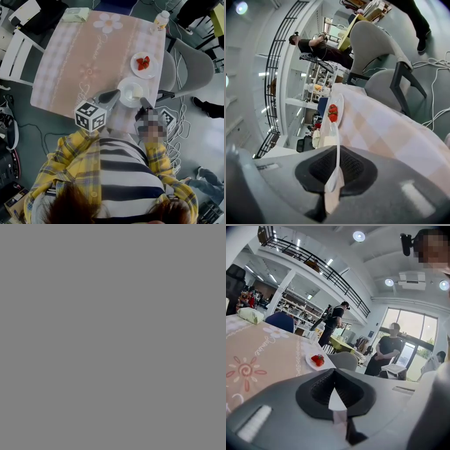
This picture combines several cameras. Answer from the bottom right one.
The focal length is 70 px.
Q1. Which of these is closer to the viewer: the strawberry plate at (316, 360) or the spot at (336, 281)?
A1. The strawberry plate at (316, 360)

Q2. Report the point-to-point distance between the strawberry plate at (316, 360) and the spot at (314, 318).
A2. 3.25m

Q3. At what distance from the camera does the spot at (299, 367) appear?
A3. 0.21m

